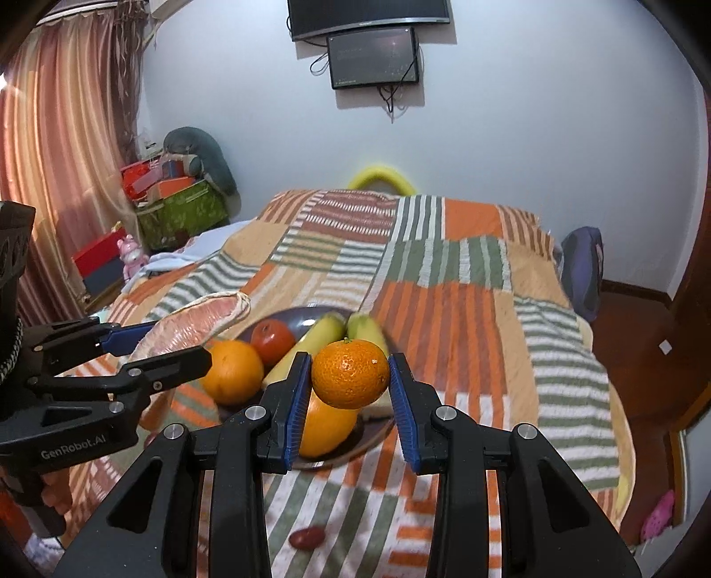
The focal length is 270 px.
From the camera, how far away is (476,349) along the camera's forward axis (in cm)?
28.1

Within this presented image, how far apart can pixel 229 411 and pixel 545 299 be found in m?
0.445

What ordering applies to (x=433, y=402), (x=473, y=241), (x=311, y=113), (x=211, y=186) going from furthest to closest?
1. (x=211, y=186)
2. (x=311, y=113)
3. (x=473, y=241)
4. (x=433, y=402)

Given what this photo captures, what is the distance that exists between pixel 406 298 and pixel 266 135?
136.3 centimetres

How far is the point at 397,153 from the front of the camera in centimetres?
116.1

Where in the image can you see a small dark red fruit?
[307,537]

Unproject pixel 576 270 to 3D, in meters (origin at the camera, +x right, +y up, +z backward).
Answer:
(1.035, 0.108, -0.921)

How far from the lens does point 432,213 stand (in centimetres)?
53.1

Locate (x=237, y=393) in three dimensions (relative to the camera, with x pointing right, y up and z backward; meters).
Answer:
(-0.098, -0.088, -0.221)

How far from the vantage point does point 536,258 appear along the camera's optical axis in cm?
40.6

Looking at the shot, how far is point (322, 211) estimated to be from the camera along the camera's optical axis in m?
0.570

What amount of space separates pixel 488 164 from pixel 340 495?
1.320m

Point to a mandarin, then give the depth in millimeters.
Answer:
[350, 373], 101 millimeters

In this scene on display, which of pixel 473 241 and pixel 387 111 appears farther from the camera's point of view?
pixel 387 111

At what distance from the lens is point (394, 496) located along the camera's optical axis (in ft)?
0.574

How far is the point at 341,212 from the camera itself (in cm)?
57.4

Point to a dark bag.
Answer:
(582,266)

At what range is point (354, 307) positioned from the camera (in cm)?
37.3

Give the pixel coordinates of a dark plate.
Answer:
(307, 318)

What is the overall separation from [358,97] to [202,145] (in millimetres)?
911

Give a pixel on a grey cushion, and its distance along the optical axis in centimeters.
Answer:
[200,153], 127.7 centimeters

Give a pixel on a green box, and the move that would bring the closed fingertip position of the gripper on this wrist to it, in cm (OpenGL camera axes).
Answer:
(182, 213), offset (-91.9, 48.7, -115.3)

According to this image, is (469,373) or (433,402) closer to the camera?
(433,402)
